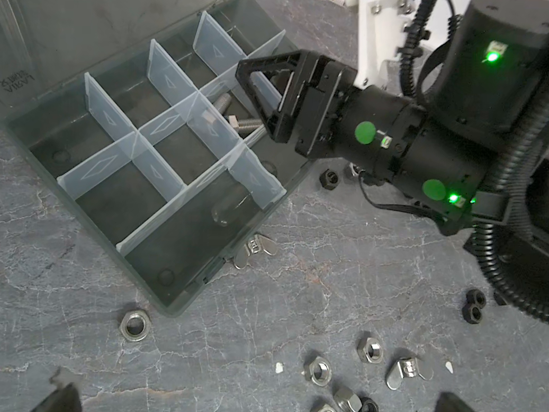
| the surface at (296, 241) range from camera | 39.4 cm |
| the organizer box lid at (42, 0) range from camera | 35.4 cm |
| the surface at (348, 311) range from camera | 39.4 cm |
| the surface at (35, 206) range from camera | 29.5 cm |
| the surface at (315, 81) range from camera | 25.8 cm |
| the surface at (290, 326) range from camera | 36.1 cm |
